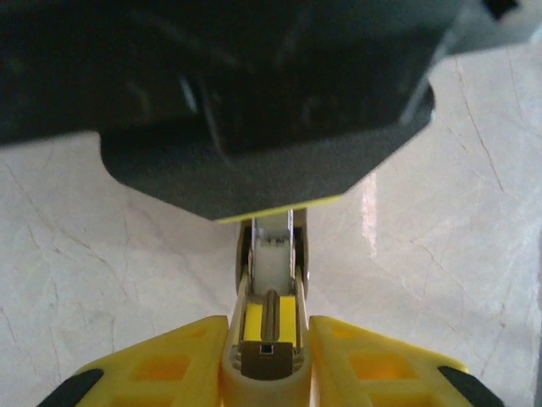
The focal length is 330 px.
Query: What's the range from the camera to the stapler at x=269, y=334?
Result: about 9.2 centimetres
